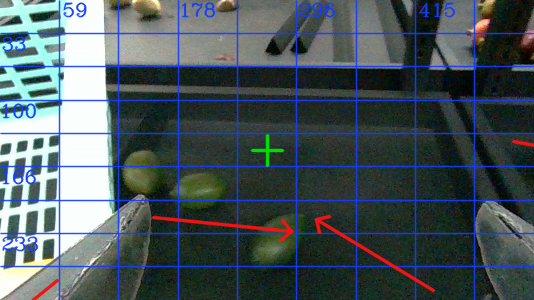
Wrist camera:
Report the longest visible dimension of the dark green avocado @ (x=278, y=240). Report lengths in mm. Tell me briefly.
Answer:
Best guess, 86 millimeters.
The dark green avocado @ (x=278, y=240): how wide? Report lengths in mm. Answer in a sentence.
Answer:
It measures about 58 millimeters.
